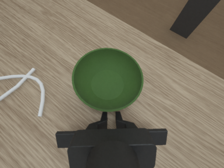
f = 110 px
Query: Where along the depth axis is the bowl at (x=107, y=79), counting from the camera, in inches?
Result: ~9 in
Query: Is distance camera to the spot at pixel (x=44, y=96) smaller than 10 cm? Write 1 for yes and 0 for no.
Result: 0
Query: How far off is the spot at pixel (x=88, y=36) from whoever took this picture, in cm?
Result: ~27 cm
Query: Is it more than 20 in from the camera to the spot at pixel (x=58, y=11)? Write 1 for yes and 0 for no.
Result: 0
